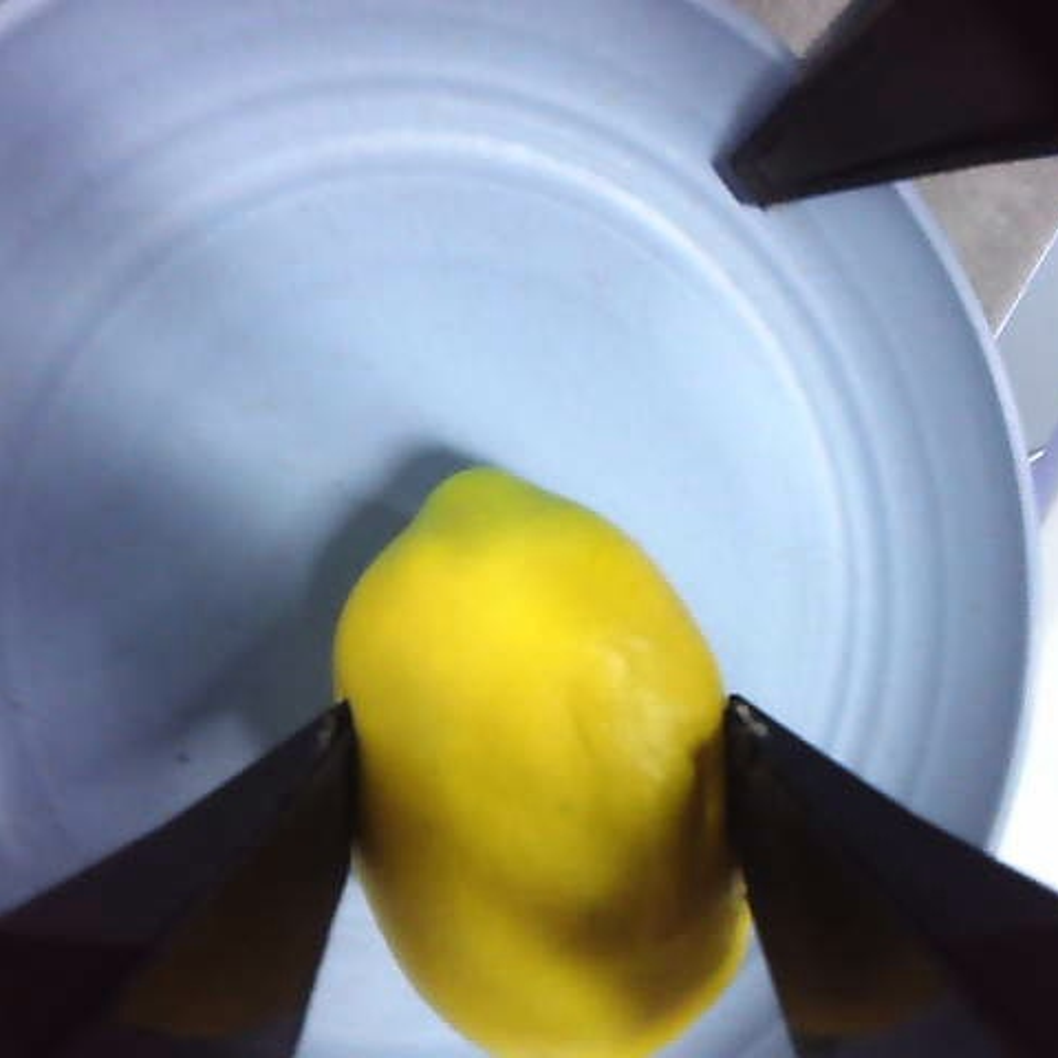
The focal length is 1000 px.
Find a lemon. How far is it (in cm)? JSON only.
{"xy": [532, 682], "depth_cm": 11.4}
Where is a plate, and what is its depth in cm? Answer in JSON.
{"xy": [195, 276], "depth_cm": 15.5}
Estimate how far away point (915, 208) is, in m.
0.173
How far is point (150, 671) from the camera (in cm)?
15.6
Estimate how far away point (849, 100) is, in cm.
12.7
